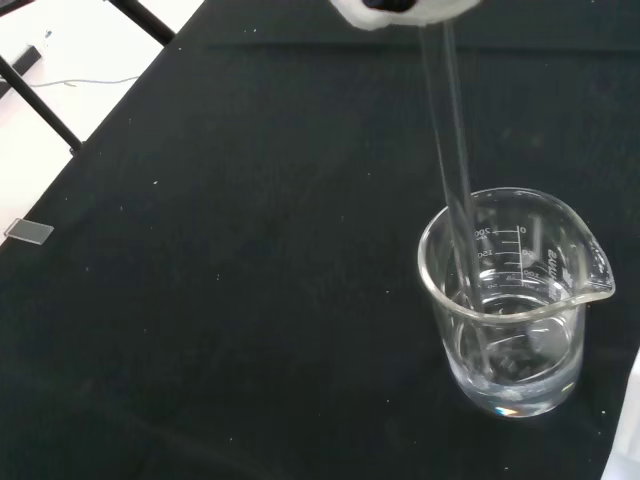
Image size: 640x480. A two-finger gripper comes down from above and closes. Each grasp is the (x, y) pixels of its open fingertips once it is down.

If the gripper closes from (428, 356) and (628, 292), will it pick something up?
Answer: Yes

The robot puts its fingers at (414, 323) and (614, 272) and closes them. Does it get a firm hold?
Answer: Yes

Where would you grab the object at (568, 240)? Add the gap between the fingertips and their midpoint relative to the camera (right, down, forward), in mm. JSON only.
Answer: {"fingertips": [[409, 291], [626, 280]], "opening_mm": 90, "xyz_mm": [83, 20, 268]}

